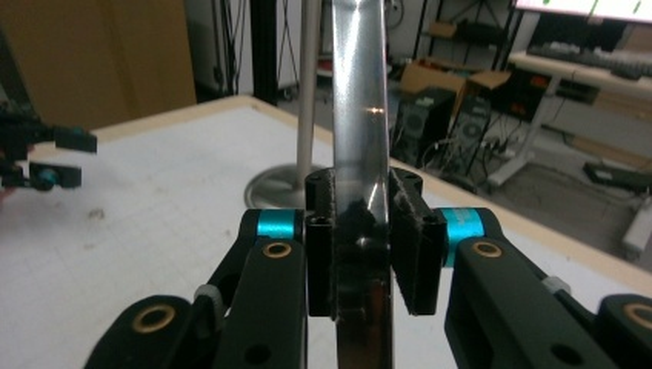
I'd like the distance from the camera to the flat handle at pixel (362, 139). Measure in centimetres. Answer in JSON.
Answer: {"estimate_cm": 8.9}
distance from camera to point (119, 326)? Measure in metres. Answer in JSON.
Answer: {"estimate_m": 0.050}
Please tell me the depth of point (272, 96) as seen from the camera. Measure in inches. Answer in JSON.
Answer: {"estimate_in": 61.5}
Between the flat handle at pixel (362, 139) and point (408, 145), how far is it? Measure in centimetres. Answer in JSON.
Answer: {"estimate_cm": 171.3}
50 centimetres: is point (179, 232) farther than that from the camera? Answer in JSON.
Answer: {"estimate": false}
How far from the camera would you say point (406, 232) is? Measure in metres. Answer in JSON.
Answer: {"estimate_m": 0.082}
